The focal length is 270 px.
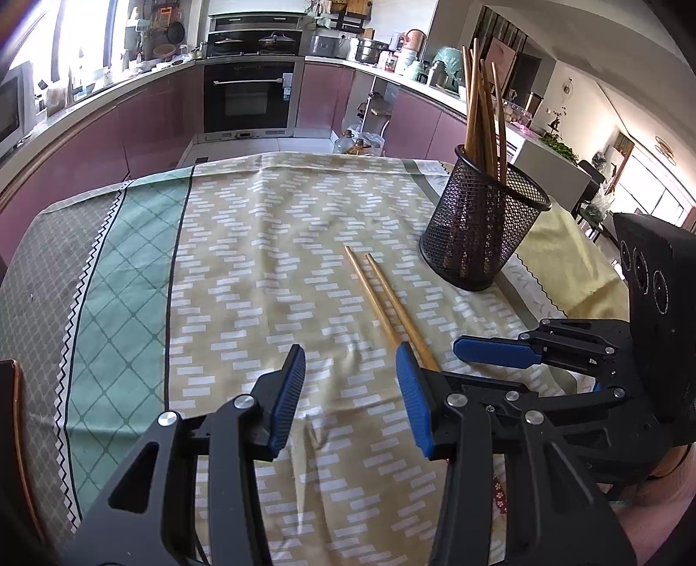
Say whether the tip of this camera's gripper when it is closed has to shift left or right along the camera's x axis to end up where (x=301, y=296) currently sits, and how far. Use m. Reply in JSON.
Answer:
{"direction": "left", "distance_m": 0.032}

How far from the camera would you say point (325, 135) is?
2252 mm

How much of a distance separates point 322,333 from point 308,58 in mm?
2378

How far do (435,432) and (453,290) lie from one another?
16.3 cm

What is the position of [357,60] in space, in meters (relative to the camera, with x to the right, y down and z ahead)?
(0.063, -1.741, 1.573)

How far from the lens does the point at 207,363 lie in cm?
13.3

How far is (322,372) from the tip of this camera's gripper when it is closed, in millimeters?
27

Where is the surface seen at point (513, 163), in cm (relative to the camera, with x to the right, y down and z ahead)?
(47.7, -34.4, 62.2)

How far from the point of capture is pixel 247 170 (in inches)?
10.32

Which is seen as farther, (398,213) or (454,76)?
(454,76)

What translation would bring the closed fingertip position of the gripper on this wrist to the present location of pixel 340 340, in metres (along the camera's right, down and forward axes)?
(-0.005, 0.001, 0.032)

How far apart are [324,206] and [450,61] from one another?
5.514 feet

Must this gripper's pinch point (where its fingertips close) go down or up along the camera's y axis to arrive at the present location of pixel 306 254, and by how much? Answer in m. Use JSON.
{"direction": "up", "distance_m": 0.055}

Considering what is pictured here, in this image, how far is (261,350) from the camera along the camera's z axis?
0.147 metres

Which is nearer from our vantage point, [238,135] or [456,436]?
[456,436]

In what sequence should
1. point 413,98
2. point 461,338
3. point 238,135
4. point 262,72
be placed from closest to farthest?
point 461,338 < point 413,98 < point 262,72 < point 238,135

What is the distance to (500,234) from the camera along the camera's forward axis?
0.570ft

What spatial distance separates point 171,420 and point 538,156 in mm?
947

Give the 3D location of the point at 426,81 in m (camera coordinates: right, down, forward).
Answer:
(0.408, -1.063, 1.088)

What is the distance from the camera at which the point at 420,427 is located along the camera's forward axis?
0.228 feet

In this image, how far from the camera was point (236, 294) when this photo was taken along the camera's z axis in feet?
0.549

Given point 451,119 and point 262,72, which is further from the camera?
point 262,72

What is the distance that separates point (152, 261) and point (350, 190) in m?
0.210

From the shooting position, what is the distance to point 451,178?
0.189 meters

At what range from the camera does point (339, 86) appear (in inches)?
74.61

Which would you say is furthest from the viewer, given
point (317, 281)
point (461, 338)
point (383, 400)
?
point (317, 281)

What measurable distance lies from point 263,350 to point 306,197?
16.5cm
